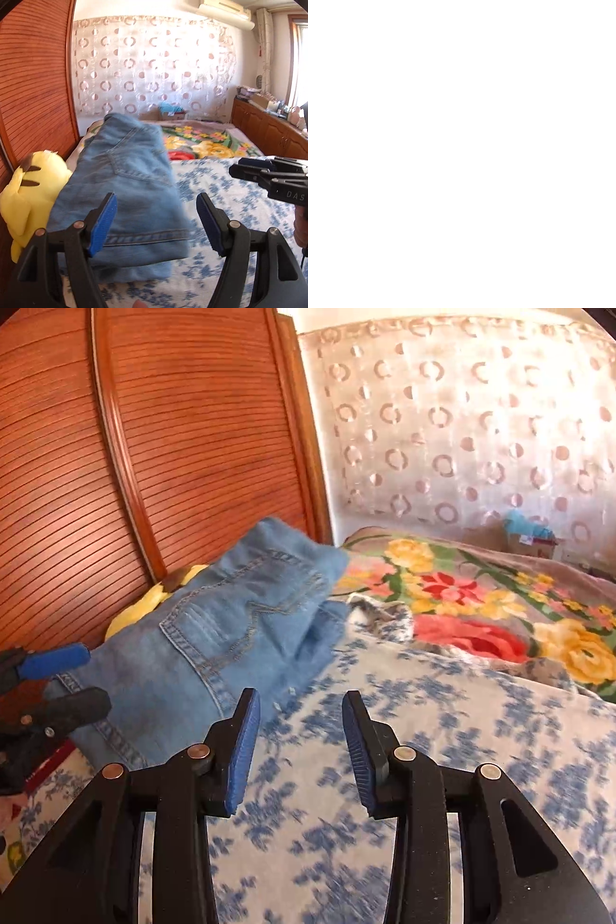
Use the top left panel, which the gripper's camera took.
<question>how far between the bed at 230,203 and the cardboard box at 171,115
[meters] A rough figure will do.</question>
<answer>About 1.66 m.</answer>
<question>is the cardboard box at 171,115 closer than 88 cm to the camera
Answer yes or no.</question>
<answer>No.</answer>
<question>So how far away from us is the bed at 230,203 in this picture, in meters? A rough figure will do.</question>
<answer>About 0.27 m.</answer>
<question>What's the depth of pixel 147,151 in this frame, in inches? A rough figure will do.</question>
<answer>About 10 in.</answer>
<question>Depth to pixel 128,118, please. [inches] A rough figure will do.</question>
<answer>About 12 in.</answer>
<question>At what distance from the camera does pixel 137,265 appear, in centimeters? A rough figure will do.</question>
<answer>About 10 cm.</answer>
